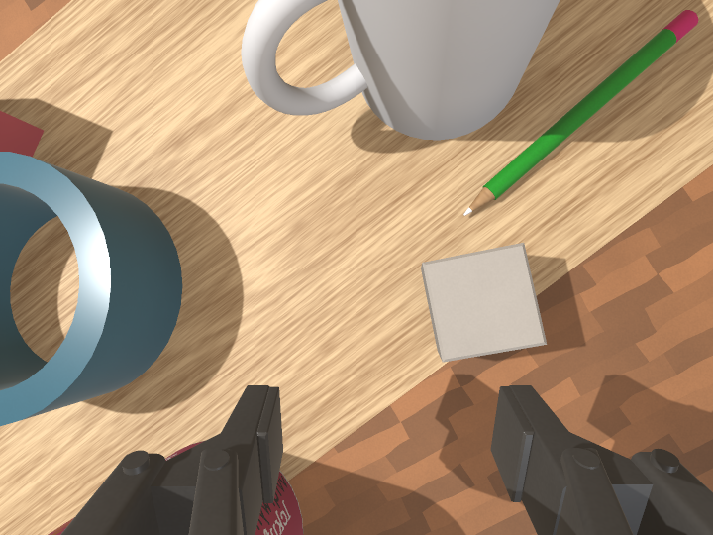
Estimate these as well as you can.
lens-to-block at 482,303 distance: 15.0cm
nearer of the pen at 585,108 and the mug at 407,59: the mug
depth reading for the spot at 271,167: 19.9cm
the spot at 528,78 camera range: 18.7cm
